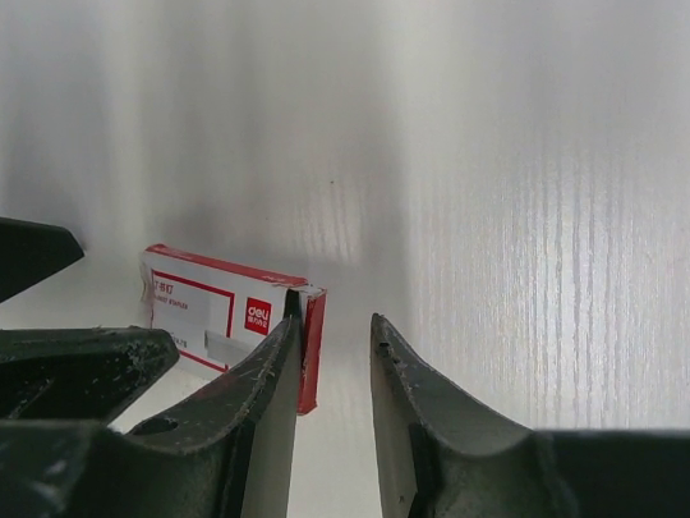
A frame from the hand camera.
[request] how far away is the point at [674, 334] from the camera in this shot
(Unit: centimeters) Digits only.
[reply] 16.0
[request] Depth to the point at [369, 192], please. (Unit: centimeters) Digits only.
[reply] 17.2
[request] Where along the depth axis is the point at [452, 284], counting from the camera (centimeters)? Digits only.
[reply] 17.0
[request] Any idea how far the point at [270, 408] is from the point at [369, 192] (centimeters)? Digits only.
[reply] 10.2
